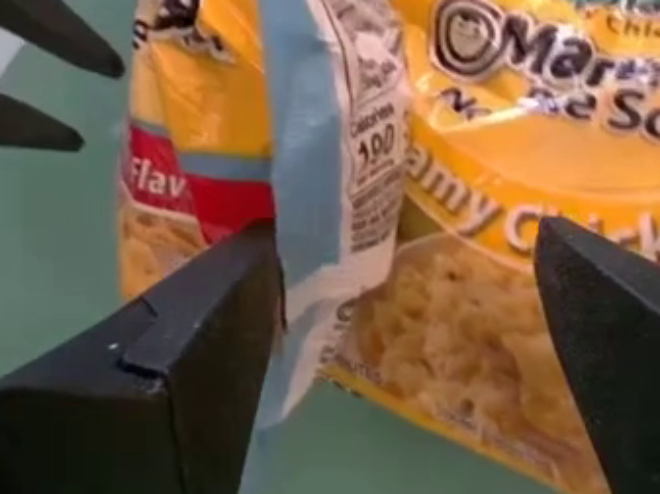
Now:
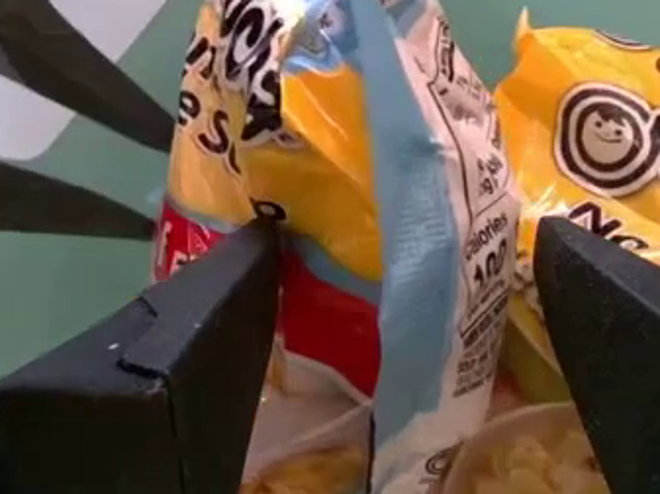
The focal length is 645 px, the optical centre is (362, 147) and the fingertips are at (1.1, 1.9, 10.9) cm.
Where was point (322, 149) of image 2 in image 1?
[234, 46]
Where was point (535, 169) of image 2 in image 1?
[415, 65]
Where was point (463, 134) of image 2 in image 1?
[356, 38]
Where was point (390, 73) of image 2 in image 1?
out of view
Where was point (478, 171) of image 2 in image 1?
[361, 65]
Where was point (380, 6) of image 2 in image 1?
out of view
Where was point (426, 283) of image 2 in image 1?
[314, 154]
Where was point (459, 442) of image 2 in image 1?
[363, 292]
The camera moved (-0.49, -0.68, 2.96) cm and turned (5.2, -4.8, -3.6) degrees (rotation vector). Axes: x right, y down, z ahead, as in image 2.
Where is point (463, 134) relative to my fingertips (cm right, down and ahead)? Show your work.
Match in image 1: (356, 38)
Lens distortion: small
Corrected for the turn = (356, 38) rotated by (-5.2, 4.8, 3.6) degrees = (415, 99)
Parallax in x = 415 − 463 = -48 px
Pixels from centre = 415 − 362 = 53 px
Depth = (focal length × move right − pixels from centre × move ahead) / parallax = (645 × (-0.49) − 53 × 2.96) / (-48) = (-316.05 − 156.88) / (-48) = -472.93 / (-48) = 9.9 cm
Right of the camera = (x − centre x) × depth / focal length = (463 − 362) × 9.9 / 645 = 1.6 cm
Down from the camera = (y − centre y) × depth / focal length = (134 − 147) × 9.9 / 645 = -0.2 cm
Offset = (right, down, depth) − fingertips = (1.6, -0.2, 9.9) − (1.1, 1.9, 10.9) = (0.5, -2.1, -1.0) cm
Would the fingertips close on that exact spot? no
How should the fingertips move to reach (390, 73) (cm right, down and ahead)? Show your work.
Match in image 1: out of view, so can't triangulate
Depth ≈ 9.2 cm
Right of the camera = (x − centre x) × depth / focal length = (390 − 362) × 9.2 / 645 = 0.4 cm
Down from the camera = (y − centre y) × depth / focal length = (73 − 147) × 9.2 / 645 = -1.1 cm
Offset = (right, down, depth) − fingertips = (0.4, -1.1, 9.2) − (1.1, 1.9, 10.9) = (-0.7, -3.0, -1.7) cm
Would the fingertips close on that exact spot? no
